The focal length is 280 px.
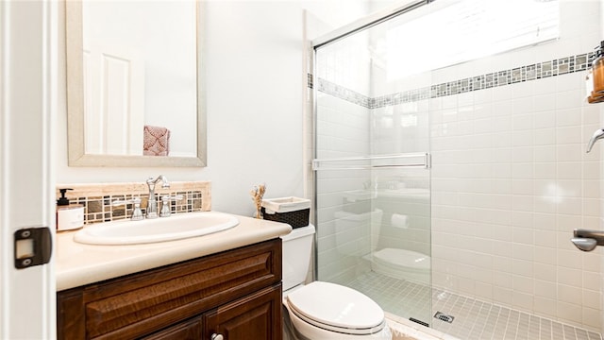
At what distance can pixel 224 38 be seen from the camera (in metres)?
1.51

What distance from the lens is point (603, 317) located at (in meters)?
1.66

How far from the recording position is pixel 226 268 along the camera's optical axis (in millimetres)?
850

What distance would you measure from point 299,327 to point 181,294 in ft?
2.03

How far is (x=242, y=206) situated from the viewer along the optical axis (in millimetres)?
1577

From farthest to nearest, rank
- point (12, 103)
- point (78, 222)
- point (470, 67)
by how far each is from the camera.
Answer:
point (470, 67) > point (78, 222) > point (12, 103)

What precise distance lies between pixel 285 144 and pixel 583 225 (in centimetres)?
193

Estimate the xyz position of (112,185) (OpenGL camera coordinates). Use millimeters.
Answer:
(-739, -61, -1107)

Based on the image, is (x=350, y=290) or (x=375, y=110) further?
(x=375, y=110)

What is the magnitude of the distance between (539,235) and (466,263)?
1.69 ft

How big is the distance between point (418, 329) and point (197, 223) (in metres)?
1.34

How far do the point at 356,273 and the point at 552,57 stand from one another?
6.42 feet

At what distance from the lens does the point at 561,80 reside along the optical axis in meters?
1.83

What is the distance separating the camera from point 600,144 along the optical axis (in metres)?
1.67

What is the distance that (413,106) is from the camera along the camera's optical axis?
1.66 metres

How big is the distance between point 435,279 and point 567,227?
36.9 inches

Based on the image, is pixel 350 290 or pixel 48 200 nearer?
pixel 48 200

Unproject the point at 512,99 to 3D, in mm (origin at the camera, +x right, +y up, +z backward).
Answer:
(1493, 498, -2006)

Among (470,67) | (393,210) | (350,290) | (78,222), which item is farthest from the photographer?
(470,67)

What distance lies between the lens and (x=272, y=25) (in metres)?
1.77

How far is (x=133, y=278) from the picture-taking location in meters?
0.67

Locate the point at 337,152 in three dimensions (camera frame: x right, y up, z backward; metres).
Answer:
(0.25, 0.13, -2.03)

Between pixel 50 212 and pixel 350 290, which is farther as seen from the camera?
pixel 350 290
